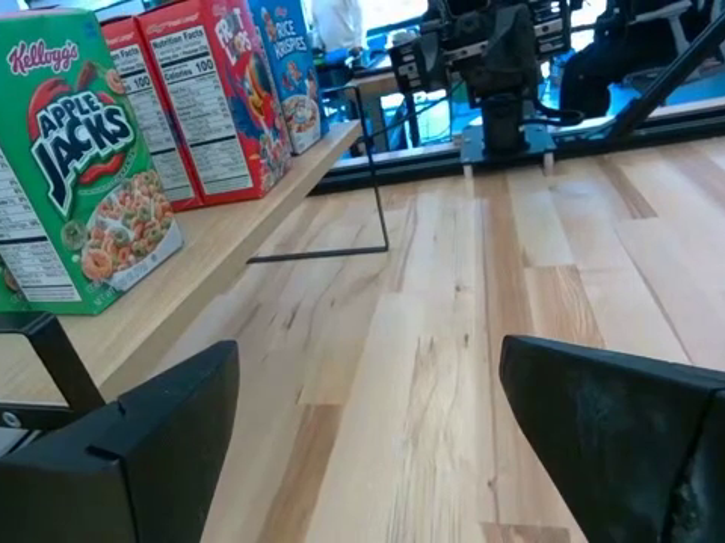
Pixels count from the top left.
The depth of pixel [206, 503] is 8.3 cm.
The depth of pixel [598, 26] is 63.5 cm.
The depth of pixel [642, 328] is 36.9 cm.
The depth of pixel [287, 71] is 39.3 cm.
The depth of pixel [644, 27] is 63.0 cm.
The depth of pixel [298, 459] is 31.2 cm.
